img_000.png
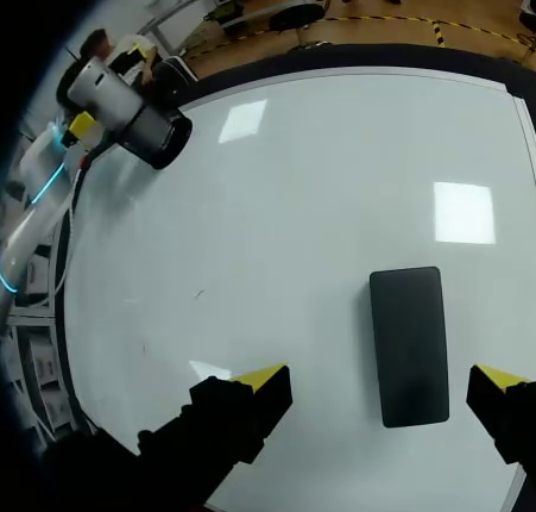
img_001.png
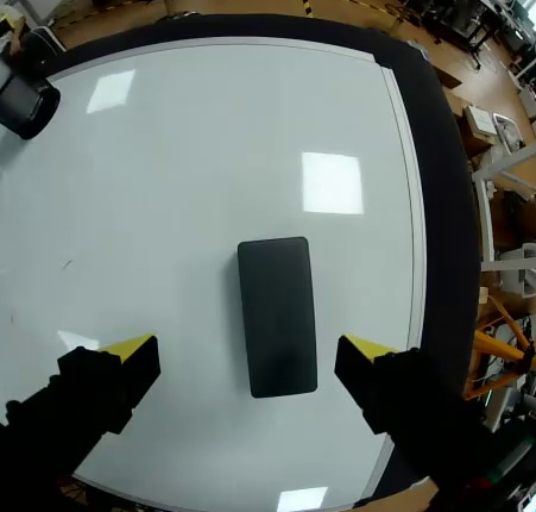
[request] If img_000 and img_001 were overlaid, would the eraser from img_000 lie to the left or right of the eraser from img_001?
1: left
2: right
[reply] 2
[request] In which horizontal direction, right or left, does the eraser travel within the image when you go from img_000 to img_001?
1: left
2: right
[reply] 1
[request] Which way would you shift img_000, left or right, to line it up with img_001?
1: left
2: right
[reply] 1
